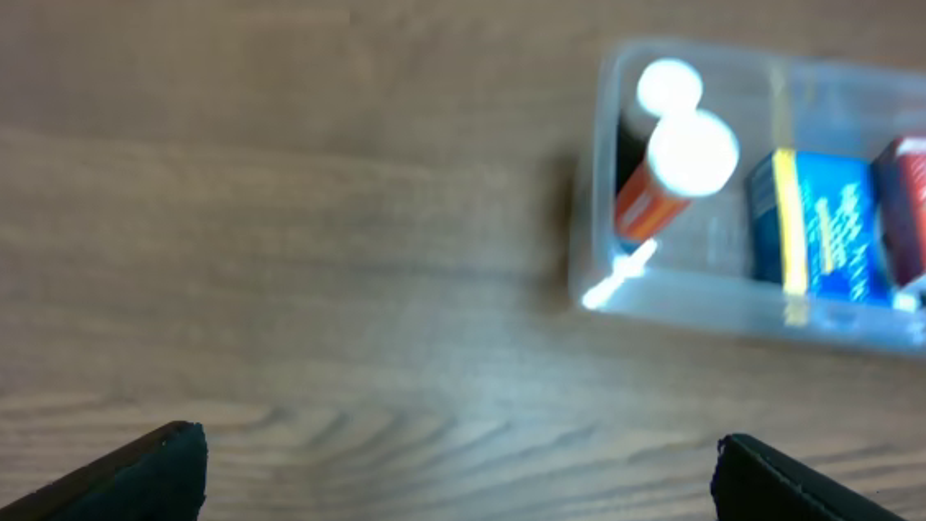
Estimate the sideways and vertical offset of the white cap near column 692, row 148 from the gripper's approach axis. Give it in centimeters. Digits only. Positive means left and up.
[-9.1, 2.1]
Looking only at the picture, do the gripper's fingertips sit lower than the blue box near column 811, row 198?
yes
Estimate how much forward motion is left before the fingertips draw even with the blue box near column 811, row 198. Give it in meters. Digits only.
0.238
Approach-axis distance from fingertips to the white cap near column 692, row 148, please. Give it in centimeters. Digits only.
13.6
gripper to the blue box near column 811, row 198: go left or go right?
right
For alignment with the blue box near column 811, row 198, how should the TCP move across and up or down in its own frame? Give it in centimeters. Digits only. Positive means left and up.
[-21.5, -3.3]
